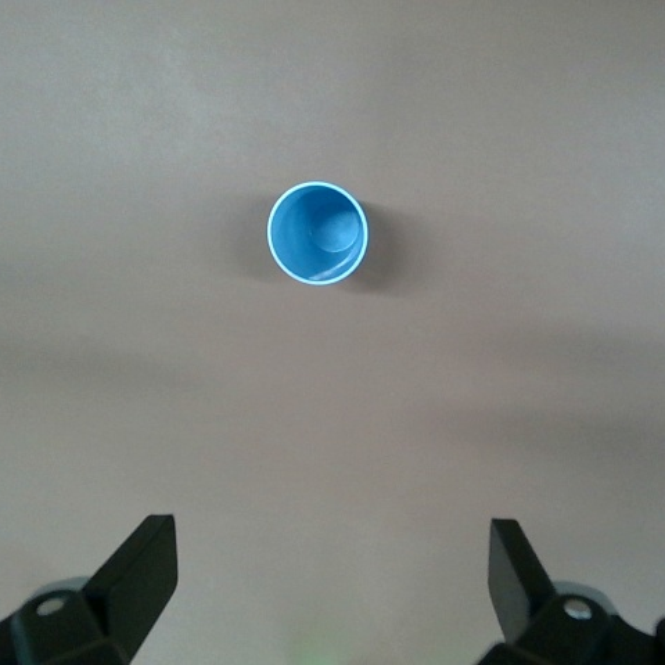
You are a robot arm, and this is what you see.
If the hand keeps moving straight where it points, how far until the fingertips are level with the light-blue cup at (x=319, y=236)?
Close to 37.3 cm.
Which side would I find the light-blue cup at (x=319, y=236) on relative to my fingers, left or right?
Left, as far as I can tell.
